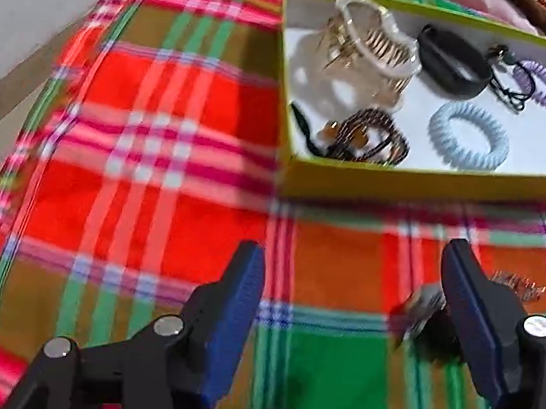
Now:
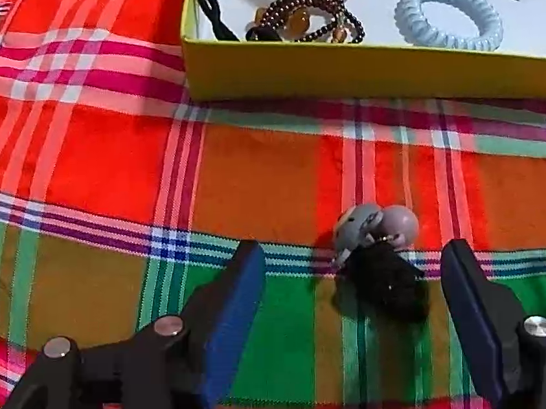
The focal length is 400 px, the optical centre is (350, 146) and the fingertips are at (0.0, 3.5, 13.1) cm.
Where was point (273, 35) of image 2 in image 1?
[349, 153]
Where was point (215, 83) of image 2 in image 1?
[303, 187]
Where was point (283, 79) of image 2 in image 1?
[357, 189]
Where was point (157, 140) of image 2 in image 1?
[257, 230]
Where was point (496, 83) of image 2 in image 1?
[504, 192]
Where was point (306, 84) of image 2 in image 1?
[373, 193]
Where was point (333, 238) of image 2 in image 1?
[405, 312]
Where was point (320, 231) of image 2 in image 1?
[388, 305]
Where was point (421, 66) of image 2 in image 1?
[455, 184]
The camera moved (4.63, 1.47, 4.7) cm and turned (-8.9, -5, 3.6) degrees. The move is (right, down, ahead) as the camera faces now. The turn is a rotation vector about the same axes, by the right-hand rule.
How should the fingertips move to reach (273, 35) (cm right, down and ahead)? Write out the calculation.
In image 1: (349, 153)
Lens distortion: small
Without the rotation = (349, 153) rotated by (8.9, 5, -3.6) degrees = (383, 89)
Parallax in x = 383 - 273 = 110 px
Pixels from centre = 383 - 350 = 33 px
Depth = (focal length × move right - pixels from centre × move ahead) / parallax = (400 × 4.63 - 33 × 4.7) / 110 = (1852 - 155.1) / 110 = 1696.9 / 110 = 15.4 cm
Right of the camera ≈ -3.1 cm
Down from the camera ≈ -4.5 cm
Offset = (right, down, depth) - fingertips = (-3.1, -4.5, 15.4) - (0.0, 3.5, 13.1) = (-3.1, -8.0, 2.3) cm
If I closed now, would that point be between the fingertips? no
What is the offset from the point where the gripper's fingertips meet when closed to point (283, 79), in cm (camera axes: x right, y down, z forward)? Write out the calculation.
In image 1: (357, 189)
Lens distortion: small
Without the rotation = (357, 189) rotated by (8.9, 5, -3.6) degrees = (393, 125)
Parallax in x = 393 - 283 = 110 px
Pixels from centre = 393 - 350 = 43 px
Depth = (focal length × move right - pixels from centre × move ahead) / parallax = (400 × 4.63 - 43 × 4.7) / 110 = (1852 - 202.1) / 110 = 1649.9 / 110 = 15.0 cm
Right of the camera = (x - centre x) × depth / focal length = (283 - 350) × 15.0 / 400 = -2.5 cm
Down from the camera = (y - centre y) × depth / focal length = (79 - 146) × 15.0 / 400 = -2.5 cm
Offset = (right, down, depth) - fingertips = (-2.5, -2.5, 15.0) - (0.0, 3.5, 13.1) = (-2.5, -6.0, 1.9) cm
If I closed now, would that point be between the fingertips? no
